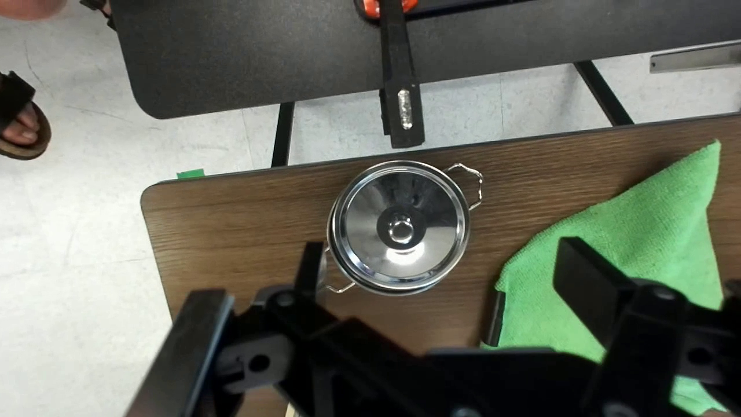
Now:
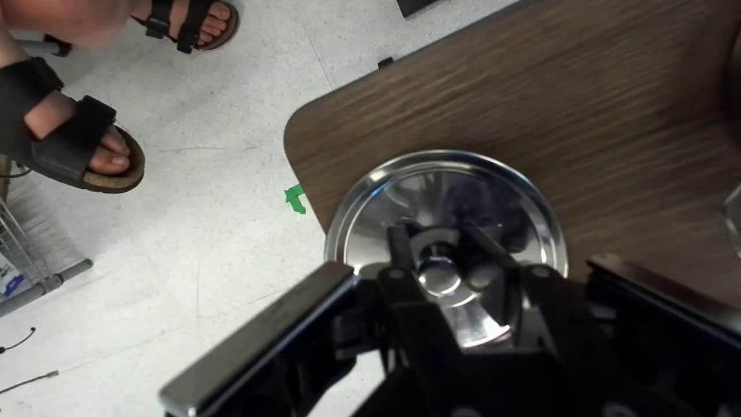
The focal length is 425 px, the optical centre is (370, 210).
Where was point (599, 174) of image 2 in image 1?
[283, 258]
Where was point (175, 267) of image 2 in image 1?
[53, 213]
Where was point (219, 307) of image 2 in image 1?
[89, 260]
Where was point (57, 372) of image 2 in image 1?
out of view
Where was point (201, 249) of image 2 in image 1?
[84, 203]
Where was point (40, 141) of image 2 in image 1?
out of view
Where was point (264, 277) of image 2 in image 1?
[140, 242]
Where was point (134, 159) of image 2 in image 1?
[42, 134]
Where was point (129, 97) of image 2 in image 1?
[47, 49]
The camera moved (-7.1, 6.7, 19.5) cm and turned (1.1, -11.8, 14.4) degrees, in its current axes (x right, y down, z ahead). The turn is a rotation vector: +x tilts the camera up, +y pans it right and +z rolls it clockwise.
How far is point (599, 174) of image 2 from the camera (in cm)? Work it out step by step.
Match in image 1: (283, 258)
Lens distortion: small
Without the rotation = (283, 258) rotated by (-1.1, 11.8, -14.4) degrees = (386, 274)
Shift in x = 386 − 599 = -213 px
Pixels from centre = 386 − 370 = 16 px
Depth = (focal length × move right − pixels from centre × move ahead) / shift = (425 × (-7.1) − 16 × 19.5) / (-213) = (-3017.5 − 312) / (-213) = -3329.5 / (-213) = 15.6 cm
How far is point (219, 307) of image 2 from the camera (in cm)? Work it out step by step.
Match in image 1: (89, 260)
Lens distortion: small
Without the rotation = (89, 260) rotated by (-1.1, 11.8, -14.4) degrees = (219, 314)
Shift in y = 314 − 307 = 7 px, too small to triangulate
Estimated depth ≈ 106.8 cm
